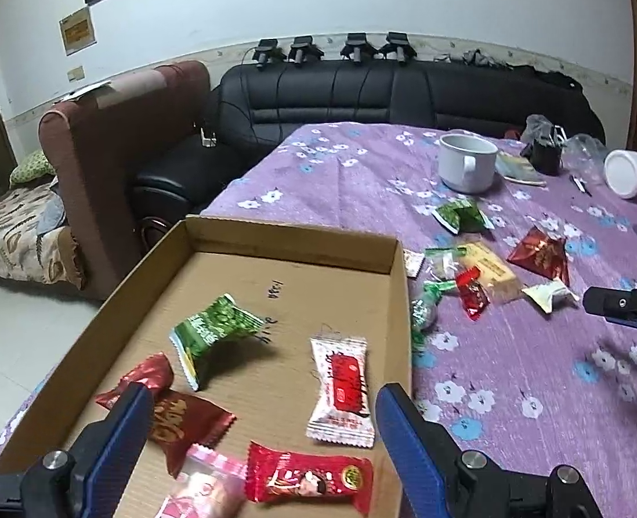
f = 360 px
Input: For this image, is the camera closer to the surface at x=94, y=17 or not, when compared with the surface at x=554, y=167? (Y/N)
Output: N
Input: The surface at x=96, y=168 to the surface at x=94, y=17, how far? A rough figure will do.
Output: 142 cm
Input: What's the depth to the surface at x=26, y=295? A rough figure will do.
Output: 151 cm
Input: Estimate the true distance between the surface at x=554, y=167 and the surface at x=35, y=456. A rough figure will do.
Output: 77 cm
Input: Find the depth of the surface at x=96, y=168. A rough figure will do.
Output: 108 cm
Input: Which is closer to where the photo was taken from, the surface at x=35, y=456 or the surface at x=383, y=412?
Output: the surface at x=383, y=412
Input: What depth would a depth sensor at the camera report for the surface at x=412, y=259? A rough figure will do.
Output: 33 cm
